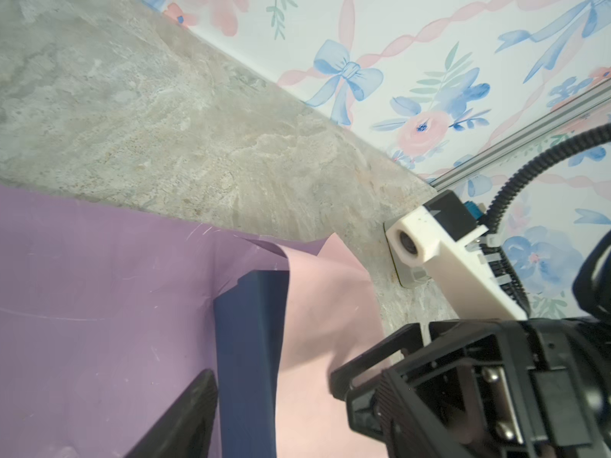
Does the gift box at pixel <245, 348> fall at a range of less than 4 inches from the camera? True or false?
False
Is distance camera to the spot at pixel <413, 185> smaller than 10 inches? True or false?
False
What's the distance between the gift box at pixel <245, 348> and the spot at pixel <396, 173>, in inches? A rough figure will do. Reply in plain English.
That's roughly 22 inches.
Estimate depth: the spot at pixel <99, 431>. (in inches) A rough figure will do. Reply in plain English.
The spot at pixel <99, 431> sits about 6 inches away.
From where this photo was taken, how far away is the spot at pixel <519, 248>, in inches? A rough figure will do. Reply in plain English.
Depth: 26 inches.
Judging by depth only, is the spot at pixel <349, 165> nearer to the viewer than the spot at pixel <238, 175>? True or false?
False
